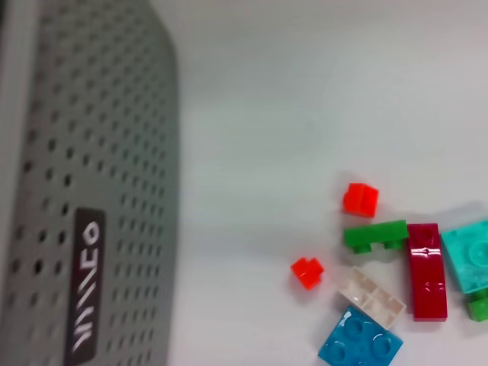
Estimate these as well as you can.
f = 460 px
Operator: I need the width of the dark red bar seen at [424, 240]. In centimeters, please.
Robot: 1.5 cm
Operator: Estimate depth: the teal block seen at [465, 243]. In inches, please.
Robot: 9.3 in
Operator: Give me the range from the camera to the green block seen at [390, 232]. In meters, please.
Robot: 0.239 m
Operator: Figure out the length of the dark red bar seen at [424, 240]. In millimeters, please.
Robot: 48 mm
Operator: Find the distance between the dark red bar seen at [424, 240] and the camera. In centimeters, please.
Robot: 23.8 cm
